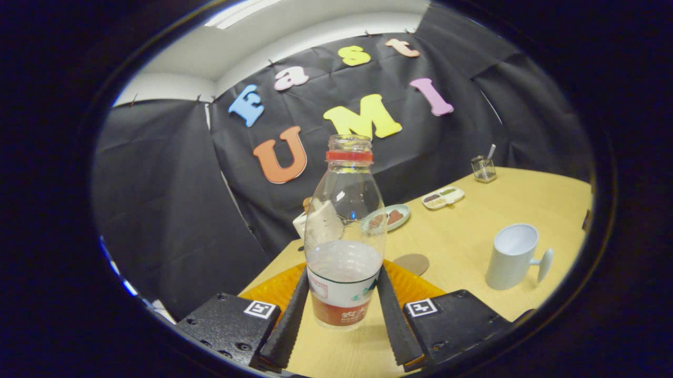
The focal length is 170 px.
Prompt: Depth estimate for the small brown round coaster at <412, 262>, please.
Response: 34.5 cm.

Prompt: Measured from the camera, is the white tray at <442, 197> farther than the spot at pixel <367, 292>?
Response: Yes.

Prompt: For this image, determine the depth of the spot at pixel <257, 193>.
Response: 92.1 cm.

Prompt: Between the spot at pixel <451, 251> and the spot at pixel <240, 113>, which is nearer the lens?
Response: The spot at pixel <451, 251>.

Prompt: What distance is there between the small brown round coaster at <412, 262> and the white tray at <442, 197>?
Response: 39.2 cm.

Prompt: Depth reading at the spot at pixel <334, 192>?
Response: 10.4 cm.

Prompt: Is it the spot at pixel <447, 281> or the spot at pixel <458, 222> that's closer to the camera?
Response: The spot at pixel <447, 281>.

